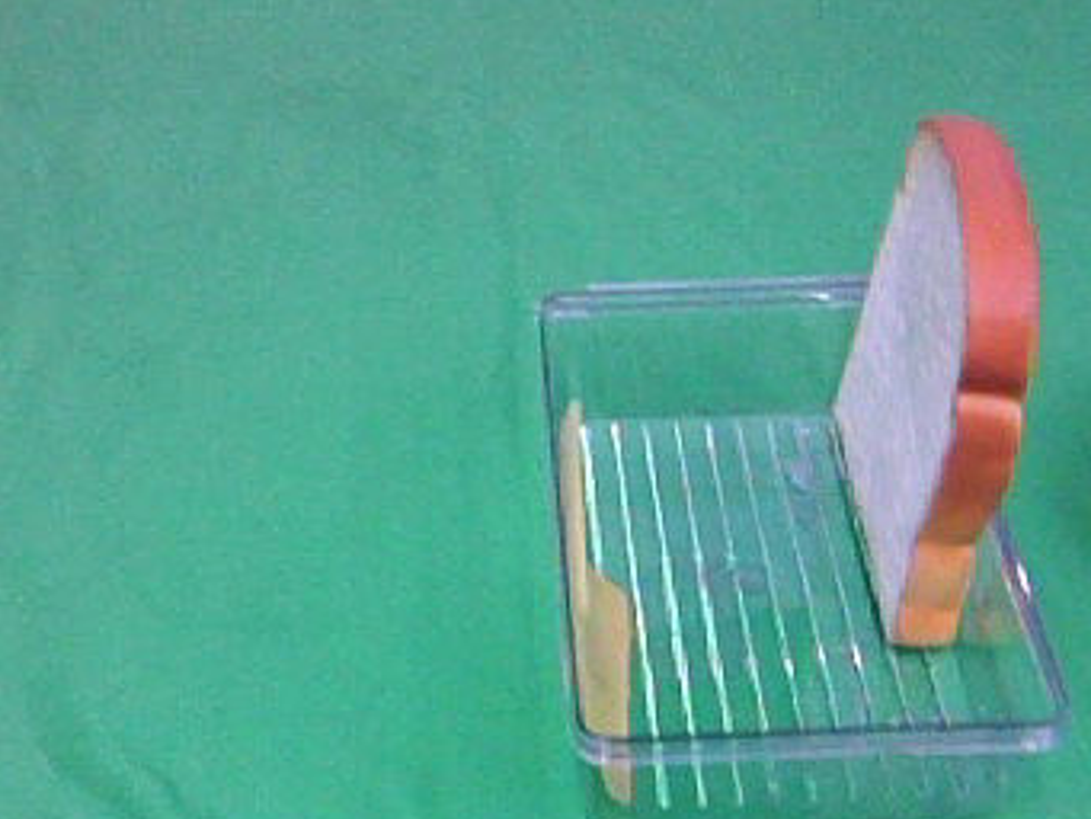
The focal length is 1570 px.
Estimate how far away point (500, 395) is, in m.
0.568
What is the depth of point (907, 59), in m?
0.713
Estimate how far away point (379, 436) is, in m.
0.554
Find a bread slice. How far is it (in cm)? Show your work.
Location: (929, 407)
Edges: (889, 636), (982, 122)
Span in pixels = √((982 - 889)² + (636 - 122)²) = 522 px
Actual span ≈ 15.2 cm
Depth = focal length × actual span / span in pixels = 1570 × 15.2 / 522 = 45.7 cm
